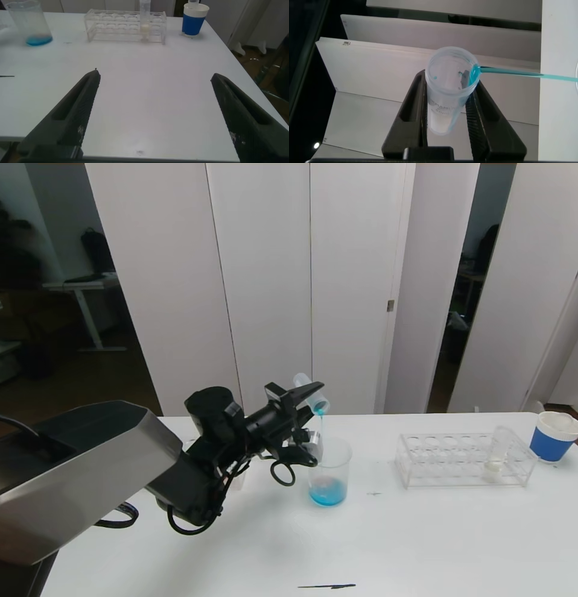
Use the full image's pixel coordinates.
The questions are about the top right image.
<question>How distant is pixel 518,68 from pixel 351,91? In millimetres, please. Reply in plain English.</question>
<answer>I'd say 1108 millimeters.</answer>
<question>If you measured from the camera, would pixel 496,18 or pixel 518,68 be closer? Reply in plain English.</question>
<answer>The closer one is pixel 518,68.</answer>
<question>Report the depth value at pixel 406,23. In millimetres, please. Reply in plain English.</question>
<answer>It's roughly 994 millimeters from the lens.</answer>
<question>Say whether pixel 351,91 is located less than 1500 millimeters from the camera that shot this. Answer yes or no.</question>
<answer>Yes</answer>
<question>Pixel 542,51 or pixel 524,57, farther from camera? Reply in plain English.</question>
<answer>Looks like pixel 524,57.</answer>
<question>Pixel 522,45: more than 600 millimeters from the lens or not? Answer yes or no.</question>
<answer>Yes</answer>
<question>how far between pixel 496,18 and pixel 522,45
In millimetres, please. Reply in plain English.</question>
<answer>Close to 483 millimeters.</answer>
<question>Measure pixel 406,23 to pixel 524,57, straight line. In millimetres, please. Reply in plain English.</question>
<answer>828 millimeters</answer>
